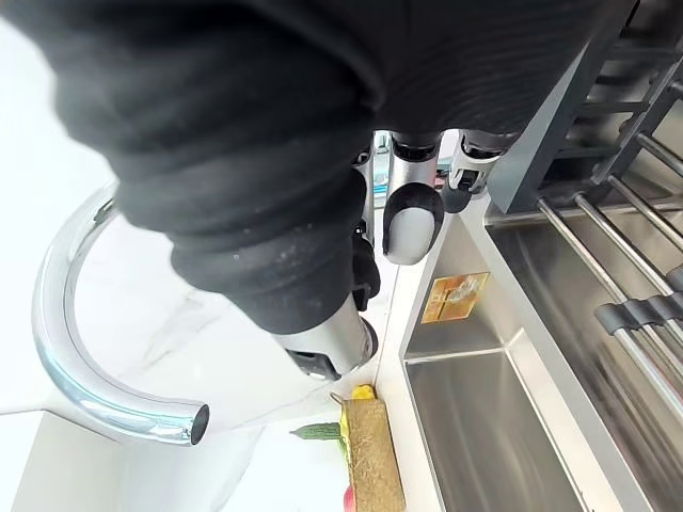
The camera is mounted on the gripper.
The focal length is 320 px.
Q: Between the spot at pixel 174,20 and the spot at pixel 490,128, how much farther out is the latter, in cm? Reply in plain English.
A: Depth difference is 4.9 centimeters.
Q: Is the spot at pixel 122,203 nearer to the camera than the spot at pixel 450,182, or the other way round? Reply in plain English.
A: The spot at pixel 122,203 is closer.
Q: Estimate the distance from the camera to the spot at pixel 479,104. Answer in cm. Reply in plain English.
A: About 6.8 centimeters.
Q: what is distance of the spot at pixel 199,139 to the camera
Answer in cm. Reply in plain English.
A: I'd say 3.9 centimeters.
